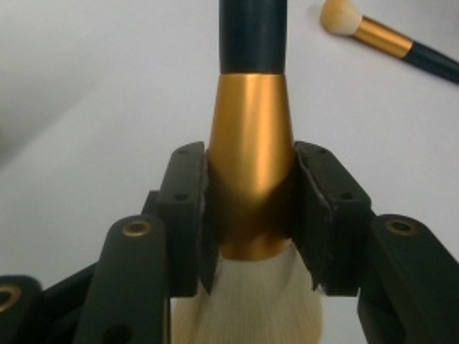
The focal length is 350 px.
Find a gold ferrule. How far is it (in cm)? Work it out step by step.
Pixel: (373, 33)
Endpoints: (358, 26), (408, 50)
Size in the image = √((408 - 358)² + (50 - 26)²) = 55 px
Real size ≈ 4.5 cm
Distance = focal length × real size / size in the image = 350 × 4.5 / 55 = 28.6 cm
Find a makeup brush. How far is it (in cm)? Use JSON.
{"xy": [343, 21], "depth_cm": 28.0}
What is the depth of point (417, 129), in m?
0.26
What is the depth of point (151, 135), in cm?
20.5
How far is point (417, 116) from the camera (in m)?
0.26
